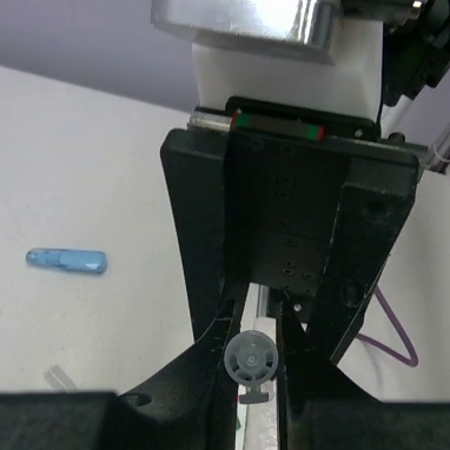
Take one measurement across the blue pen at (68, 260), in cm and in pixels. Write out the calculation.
True size ≈ 8.7 cm
Edge pixels: (26, 257), (106, 263)
Size in pixels = √((106 - 26)² + (263 - 257)²) = 80 px
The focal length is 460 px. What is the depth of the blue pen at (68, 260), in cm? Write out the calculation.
Depth = focal length × true size / size in pixels = 460 × 8.7 / 80 = 50.0 cm
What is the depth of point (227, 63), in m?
0.140
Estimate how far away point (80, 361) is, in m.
0.473
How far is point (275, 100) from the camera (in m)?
0.148
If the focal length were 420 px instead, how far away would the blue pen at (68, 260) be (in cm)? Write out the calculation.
Depth = focal length × true size / size in pixels = 420 × 8.7 / 80 = 45.7 cm
